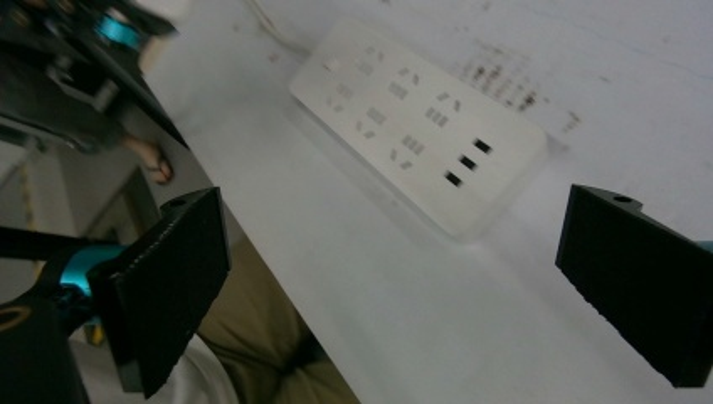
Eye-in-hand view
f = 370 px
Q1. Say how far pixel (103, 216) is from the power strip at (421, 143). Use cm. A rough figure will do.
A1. about 191 cm

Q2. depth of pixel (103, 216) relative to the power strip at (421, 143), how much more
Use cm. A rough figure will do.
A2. about 145 cm

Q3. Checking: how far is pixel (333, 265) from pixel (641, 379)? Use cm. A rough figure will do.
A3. about 20 cm

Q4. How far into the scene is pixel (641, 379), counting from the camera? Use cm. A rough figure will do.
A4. about 19 cm

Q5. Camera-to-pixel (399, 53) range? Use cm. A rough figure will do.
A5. about 29 cm

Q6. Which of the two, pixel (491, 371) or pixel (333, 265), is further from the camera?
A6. pixel (333, 265)

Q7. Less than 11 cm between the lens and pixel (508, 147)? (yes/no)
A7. no

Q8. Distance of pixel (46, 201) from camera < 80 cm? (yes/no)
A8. no

